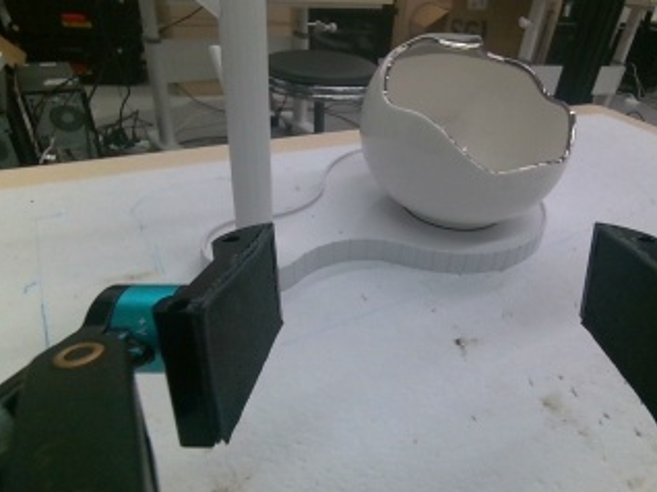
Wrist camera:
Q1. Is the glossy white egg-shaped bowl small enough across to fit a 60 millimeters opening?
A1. No.

